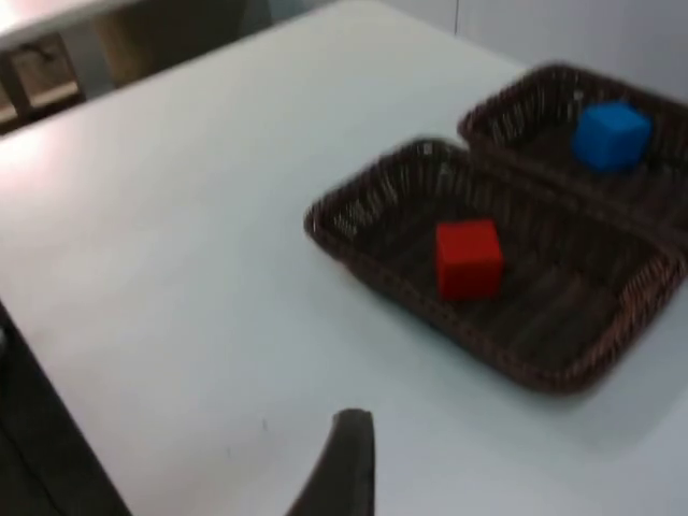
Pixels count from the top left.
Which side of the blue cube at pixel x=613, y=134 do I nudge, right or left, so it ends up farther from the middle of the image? left
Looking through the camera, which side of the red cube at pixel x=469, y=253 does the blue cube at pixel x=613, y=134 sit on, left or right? right
